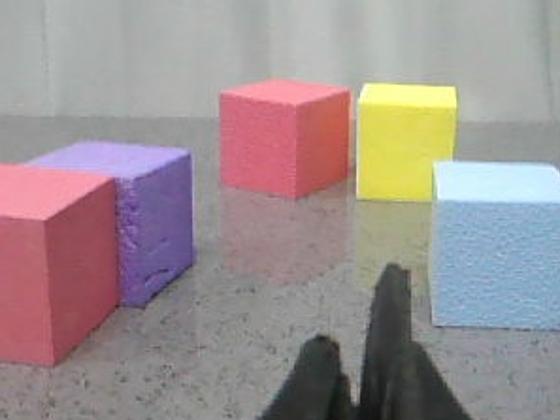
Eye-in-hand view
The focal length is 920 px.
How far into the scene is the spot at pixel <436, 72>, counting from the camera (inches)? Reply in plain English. Seen from the camera, the spot at pixel <436, 72> lies at a depth of 30.6 inches.
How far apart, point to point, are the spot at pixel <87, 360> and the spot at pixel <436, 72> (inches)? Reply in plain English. Going straight from the spot at pixel <87, 360> to the spot at pixel <436, 72> covers 19.0 inches.
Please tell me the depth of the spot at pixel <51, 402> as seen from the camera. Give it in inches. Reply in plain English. From the lens, the spot at pixel <51, 402> is about 13.7 inches away.
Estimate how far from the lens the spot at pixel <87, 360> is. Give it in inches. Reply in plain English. The camera sees the spot at pixel <87, 360> at a depth of 14.9 inches.
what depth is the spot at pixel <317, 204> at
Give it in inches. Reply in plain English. Along the camera's viewing axis, the spot at pixel <317, 204> is 22.3 inches out.
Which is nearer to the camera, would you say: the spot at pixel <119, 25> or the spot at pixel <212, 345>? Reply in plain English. In the comparison between the spot at pixel <119, 25> and the spot at pixel <212, 345>, the closer to the camera is the spot at pixel <212, 345>.
